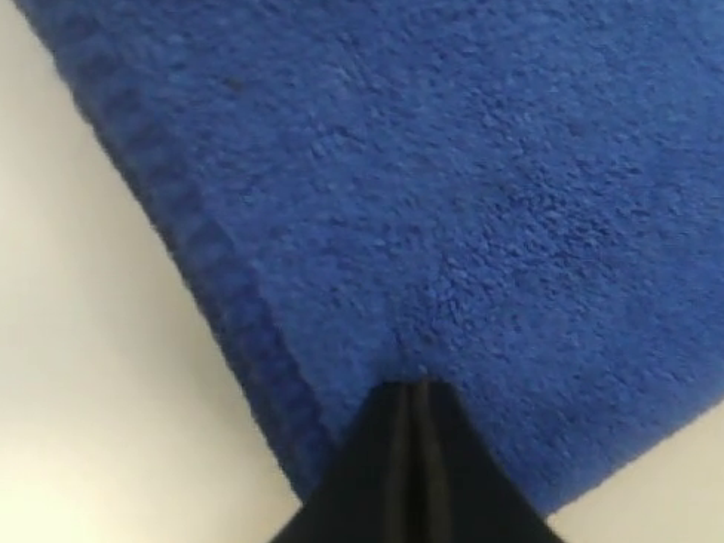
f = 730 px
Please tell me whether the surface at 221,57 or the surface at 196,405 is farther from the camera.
surface at 196,405

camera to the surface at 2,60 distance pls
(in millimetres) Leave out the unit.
106

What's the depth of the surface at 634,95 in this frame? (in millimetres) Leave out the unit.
120

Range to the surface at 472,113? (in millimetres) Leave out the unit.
112

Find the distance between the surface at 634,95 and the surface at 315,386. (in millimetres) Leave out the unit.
71

